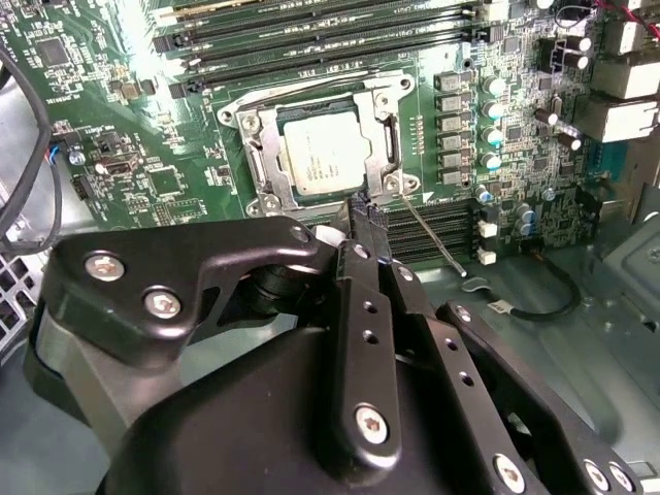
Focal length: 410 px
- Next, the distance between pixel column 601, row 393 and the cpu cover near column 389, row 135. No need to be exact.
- 16 centimeters
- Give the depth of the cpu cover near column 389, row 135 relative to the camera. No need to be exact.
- 22 centimeters
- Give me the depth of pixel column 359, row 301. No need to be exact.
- 9 centimeters
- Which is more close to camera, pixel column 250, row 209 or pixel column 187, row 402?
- Pixel column 187, row 402
